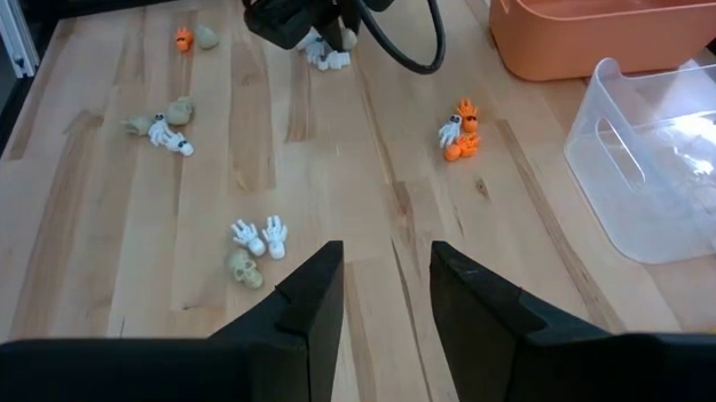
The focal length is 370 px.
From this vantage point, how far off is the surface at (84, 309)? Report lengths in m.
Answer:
approx. 0.28m
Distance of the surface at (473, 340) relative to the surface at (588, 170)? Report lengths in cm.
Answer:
approx. 27cm
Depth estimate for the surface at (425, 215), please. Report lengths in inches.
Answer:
approx. 12in
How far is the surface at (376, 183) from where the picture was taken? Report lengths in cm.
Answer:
approx. 32cm
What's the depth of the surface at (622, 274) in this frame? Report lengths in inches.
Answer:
approx. 10in
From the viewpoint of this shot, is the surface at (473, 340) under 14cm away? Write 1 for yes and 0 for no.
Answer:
1
